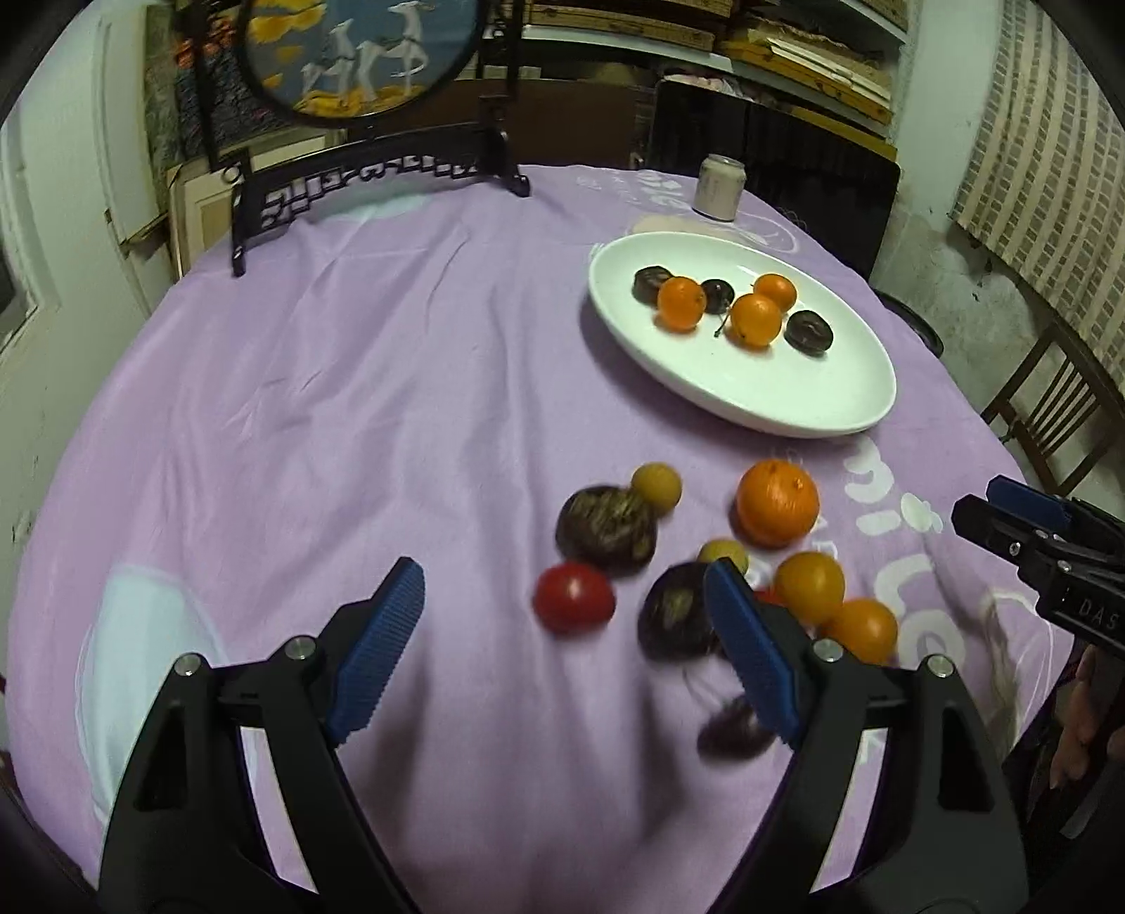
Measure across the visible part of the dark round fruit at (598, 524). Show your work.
Actual span: about 4.3 cm
Edge pixels: (559, 515), (656, 539)
Span in pixels = sqrt((656 - 559)^2 + (539 - 515)^2) = 100 px
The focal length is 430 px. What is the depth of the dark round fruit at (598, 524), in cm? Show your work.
Depth = focal length * actual span / span in pixels = 430 * 4.3 / 100 = 18.5 cm
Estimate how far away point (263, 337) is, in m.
0.271
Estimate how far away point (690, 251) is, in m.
0.368
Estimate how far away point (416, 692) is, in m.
0.141
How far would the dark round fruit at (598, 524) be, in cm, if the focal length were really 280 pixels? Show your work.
Depth = focal length * actual span / span in pixels = 280 * 4.3 / 100 = 12.0 cm
